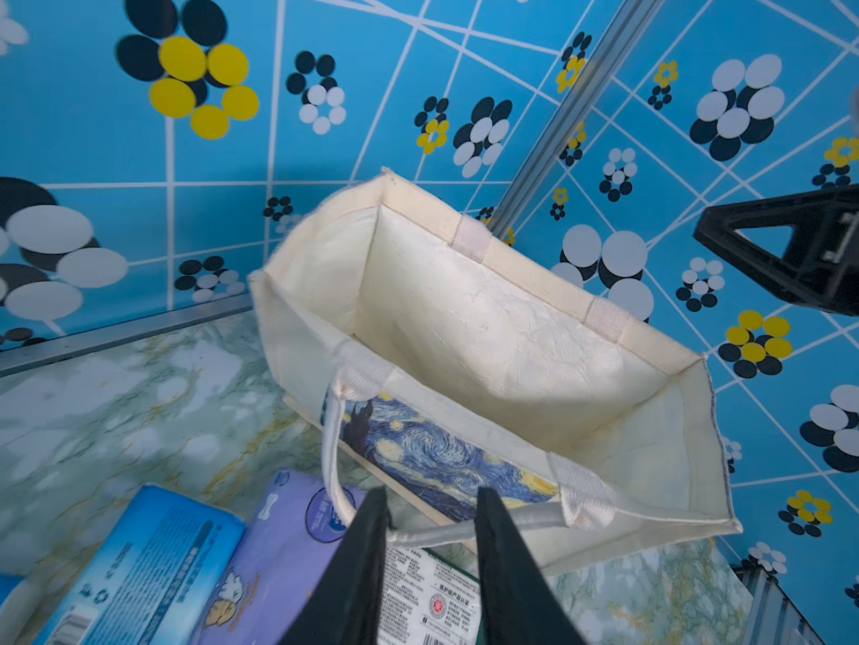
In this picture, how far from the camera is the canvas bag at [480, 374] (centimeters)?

The camera sees the canvas bag at [480, 374] at a depth of 39.5 centimeters.

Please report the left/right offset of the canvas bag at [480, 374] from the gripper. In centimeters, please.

Relative to the jaws, the side-to-side position of the canvas bag at [480, 374] is 6.2 centimeters to the right.

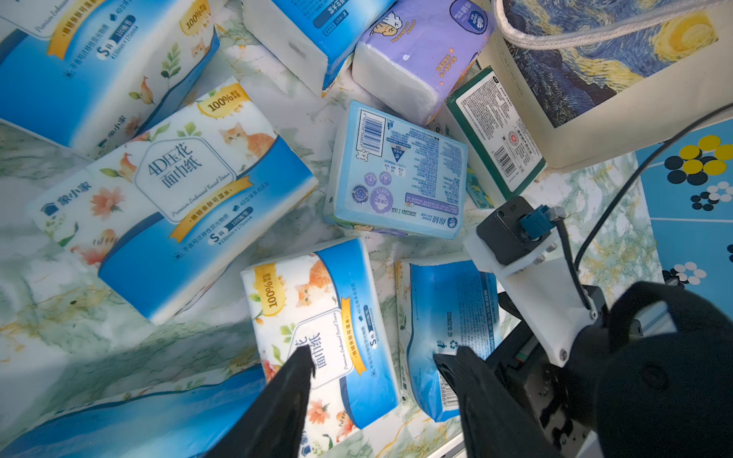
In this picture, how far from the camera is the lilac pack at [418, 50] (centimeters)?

The camera sees the lilac pack at [418, 50] at a depth of 25.0 centimeters.

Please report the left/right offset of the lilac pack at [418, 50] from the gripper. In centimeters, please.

Relative to the jaws, the side-to-side position of the lilac pack at [418, 50] is 3.9 centimeters to the right.

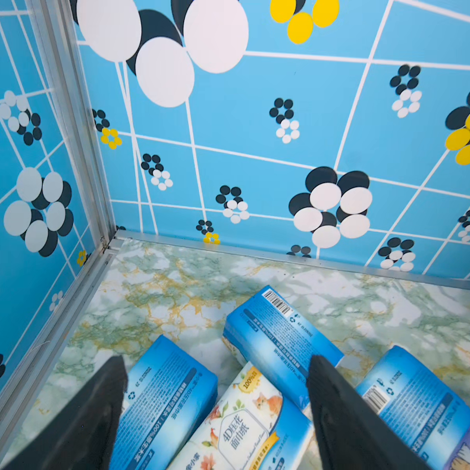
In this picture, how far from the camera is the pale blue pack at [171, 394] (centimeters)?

The camera sees the pale blue pack at [171, 394] at a depth of 28.4 centimeters.

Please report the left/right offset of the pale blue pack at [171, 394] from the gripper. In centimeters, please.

Relative to the jaws, the side-to-side position of the pale blue pack at [171, 394] is 4.3 centimeters to the left.

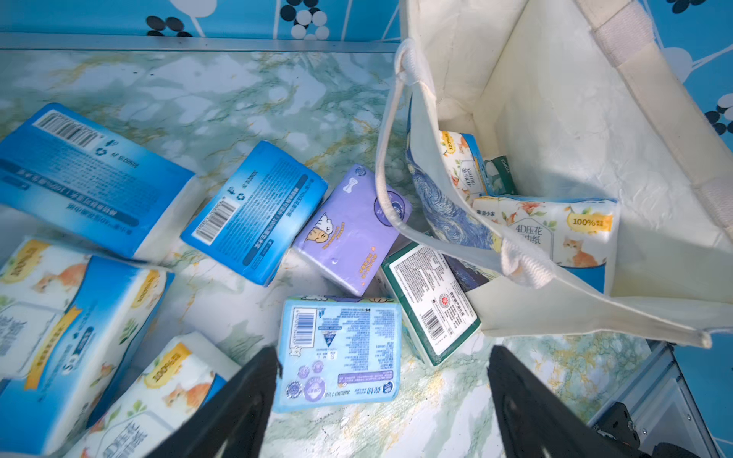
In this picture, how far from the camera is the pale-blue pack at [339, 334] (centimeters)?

The camera sees the pale-blue pack at [339, 334] at a depth of 28.2 centimeters.

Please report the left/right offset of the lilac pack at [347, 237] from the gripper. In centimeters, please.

Relative to the jaws, the side-to-side position of the lilac pack at [347, 237] is 3.6 centimeters to the left.

